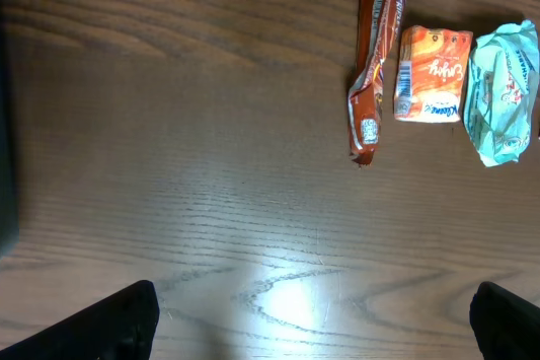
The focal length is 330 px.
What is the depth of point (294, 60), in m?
0.275
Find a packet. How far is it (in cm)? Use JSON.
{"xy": [504, 62], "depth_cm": 25.7}
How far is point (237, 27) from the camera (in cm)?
26.4
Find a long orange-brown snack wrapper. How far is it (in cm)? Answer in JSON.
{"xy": [382, 33], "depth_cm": 24.4}
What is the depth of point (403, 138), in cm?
30.3
